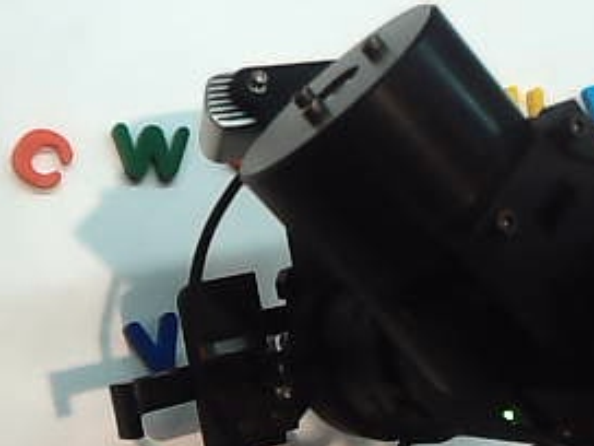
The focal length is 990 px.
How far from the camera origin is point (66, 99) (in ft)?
1.383

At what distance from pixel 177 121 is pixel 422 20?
0.232 m

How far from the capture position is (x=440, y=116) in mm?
204

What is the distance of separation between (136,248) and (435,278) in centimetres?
22.7

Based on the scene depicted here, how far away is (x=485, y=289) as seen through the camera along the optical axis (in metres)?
0.206

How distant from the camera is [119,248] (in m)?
0.414

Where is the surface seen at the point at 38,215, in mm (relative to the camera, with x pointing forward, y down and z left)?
(407, -3, 105)

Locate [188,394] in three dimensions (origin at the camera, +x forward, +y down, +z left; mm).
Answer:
(312, 54, 34)

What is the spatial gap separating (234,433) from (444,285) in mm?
131

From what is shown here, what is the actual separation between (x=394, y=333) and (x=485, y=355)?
0.91 inches

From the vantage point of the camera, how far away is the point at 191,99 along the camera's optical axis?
0.441 meters

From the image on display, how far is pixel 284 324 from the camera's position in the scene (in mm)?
329

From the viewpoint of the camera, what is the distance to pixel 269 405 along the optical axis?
32.1 centimetres

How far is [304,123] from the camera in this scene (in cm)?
22.0

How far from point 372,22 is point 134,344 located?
19.4 centimetres

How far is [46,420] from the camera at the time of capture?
15.35 inches

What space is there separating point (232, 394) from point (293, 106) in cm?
11.0

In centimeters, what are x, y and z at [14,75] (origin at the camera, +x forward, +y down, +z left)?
(41.6, -6.1, 11.7)
